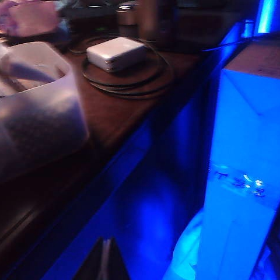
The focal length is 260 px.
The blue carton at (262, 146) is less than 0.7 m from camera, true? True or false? true
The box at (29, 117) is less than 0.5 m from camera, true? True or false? true
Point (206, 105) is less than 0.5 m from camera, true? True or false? false
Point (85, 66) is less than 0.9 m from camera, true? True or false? true
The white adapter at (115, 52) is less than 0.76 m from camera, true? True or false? true
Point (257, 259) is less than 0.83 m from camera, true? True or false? true
